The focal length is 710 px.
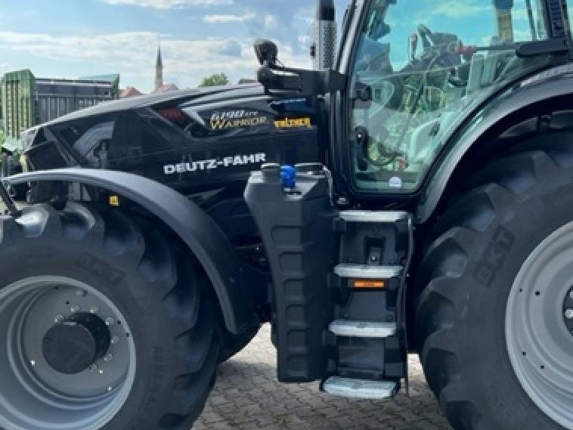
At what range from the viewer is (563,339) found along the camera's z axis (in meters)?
3.18

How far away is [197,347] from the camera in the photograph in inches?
127

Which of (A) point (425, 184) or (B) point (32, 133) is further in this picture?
(B) point (32, 133)

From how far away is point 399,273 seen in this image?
10.5ft

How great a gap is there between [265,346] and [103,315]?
244 cm

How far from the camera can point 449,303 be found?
297 cm

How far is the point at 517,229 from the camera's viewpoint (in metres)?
2.92

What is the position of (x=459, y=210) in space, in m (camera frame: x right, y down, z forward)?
(0.78, -0.02, 3.10)

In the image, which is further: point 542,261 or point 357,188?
point 357,188

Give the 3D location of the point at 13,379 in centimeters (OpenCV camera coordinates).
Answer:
(-129, 78, 355)

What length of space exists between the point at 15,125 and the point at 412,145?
17.7 metres

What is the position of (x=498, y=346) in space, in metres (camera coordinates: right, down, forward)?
(0.90, 0.56, 2.95)

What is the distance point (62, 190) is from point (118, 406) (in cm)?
122

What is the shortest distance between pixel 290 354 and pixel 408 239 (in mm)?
755

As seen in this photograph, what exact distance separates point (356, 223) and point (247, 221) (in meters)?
0.81

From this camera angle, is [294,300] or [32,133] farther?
[32,133]

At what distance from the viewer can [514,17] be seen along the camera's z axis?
3.39 meters

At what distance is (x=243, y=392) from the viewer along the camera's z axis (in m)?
4.64

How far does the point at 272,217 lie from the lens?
10.6 ft

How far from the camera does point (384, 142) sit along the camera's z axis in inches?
141

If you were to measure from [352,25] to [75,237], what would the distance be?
1701 millimetres
